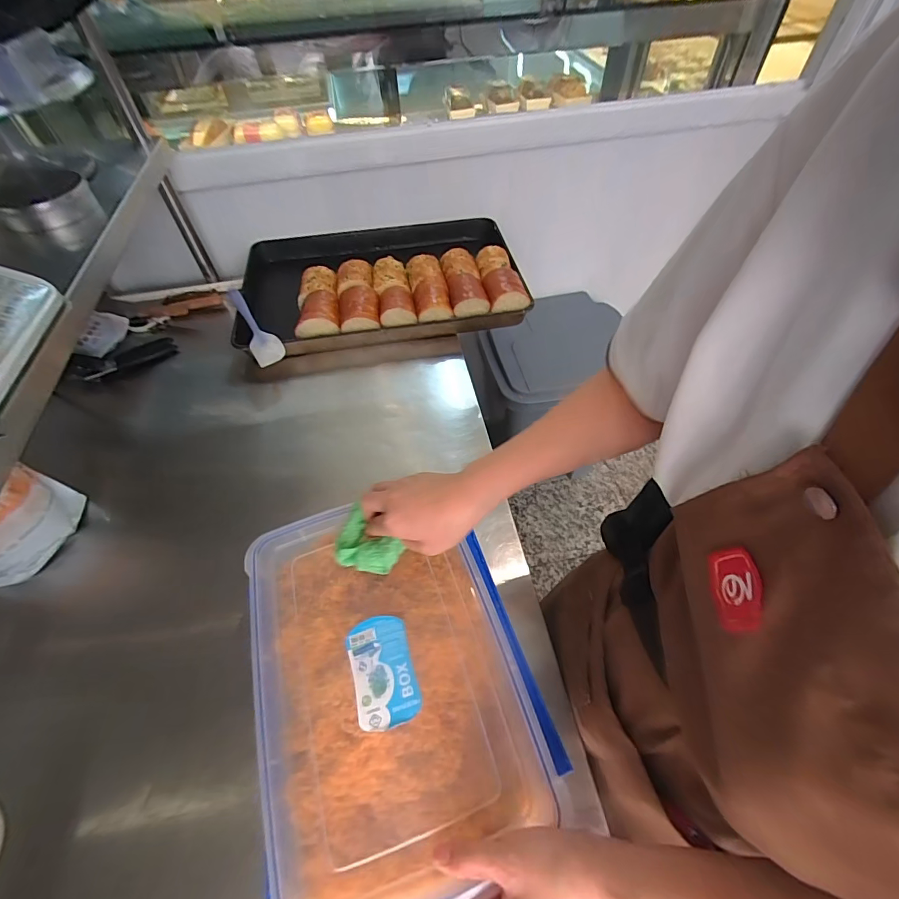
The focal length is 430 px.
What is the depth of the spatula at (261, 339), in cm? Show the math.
Edges: (231, 289), (275, 363)
Physical size ≈ 16.9 cm
Size in the image = √((275 − 231)² + (363 − 289)²) = 86 px
Depth = focal length × physical size ÷ size in the image = 430 × 16.9 ÷ 86 = 84.5 cm
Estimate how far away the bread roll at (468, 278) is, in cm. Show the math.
Edges: (454, 248), (473, 316)
Physical size ≈ 14.6 cm
Size in the image = √((473 − 454)² + (316 − 248)²) = 71 px
Depth = focal length × physical size ÷ size in the image = 430 × 14.6 ÷ 71 = 88.4 cm
